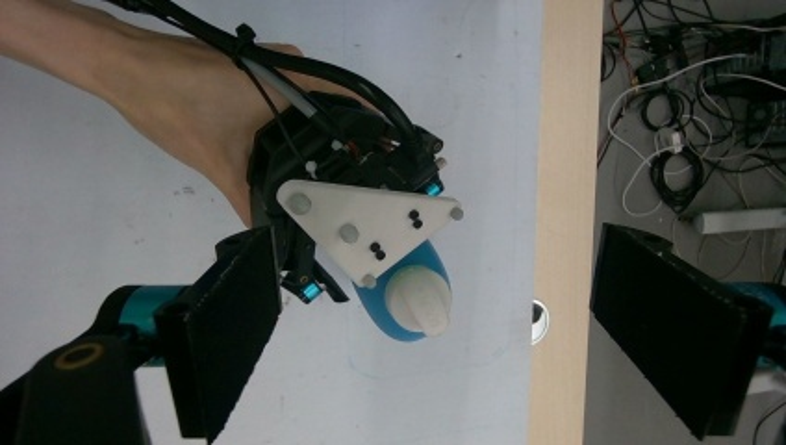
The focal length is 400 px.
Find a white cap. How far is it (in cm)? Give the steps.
Pixel: (418, 297)
Edge pixels: (387, 295), (449, 304)
Span in pixels = sqrt((449 - 387)^2 + (304 - 295)^2) = 63 px
True span ≈ 3.2 cm
Depth = focal length * true span / span in pixels = 400 * 3.2 / 63 = 20.3 cm
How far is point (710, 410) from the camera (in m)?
0.070
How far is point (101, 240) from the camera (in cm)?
33.4
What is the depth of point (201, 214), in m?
0.352
